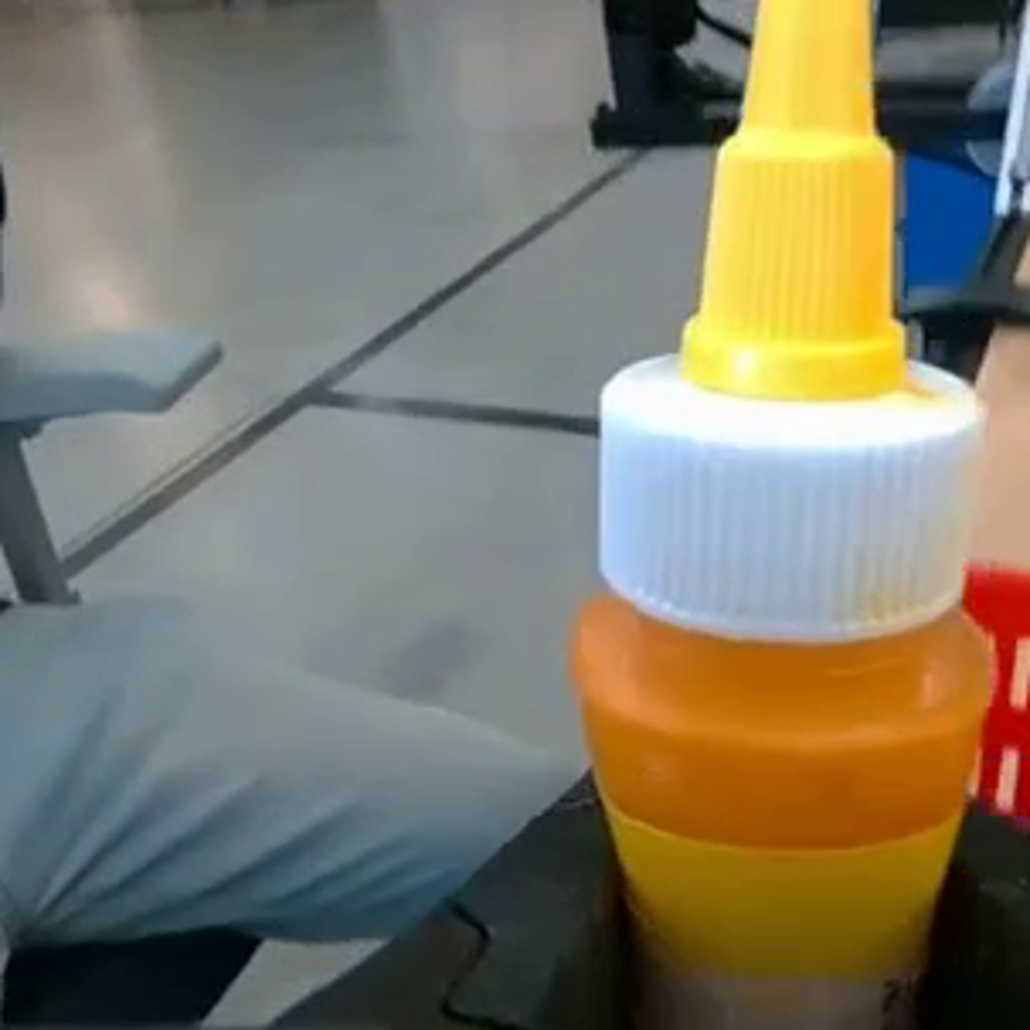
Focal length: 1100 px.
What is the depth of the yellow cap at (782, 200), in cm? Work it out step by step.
Real size ≈ 1.1 cm
Edges: (715, 200), (892, 200)
Apparent size = 892 − 715 = 177 px
Depth = focal length × real size / apparent size = 1100 × 1.1 / 177 = 6.8 cm
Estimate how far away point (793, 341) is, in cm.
7.1
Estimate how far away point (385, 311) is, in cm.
282.9
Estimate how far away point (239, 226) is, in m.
3.55
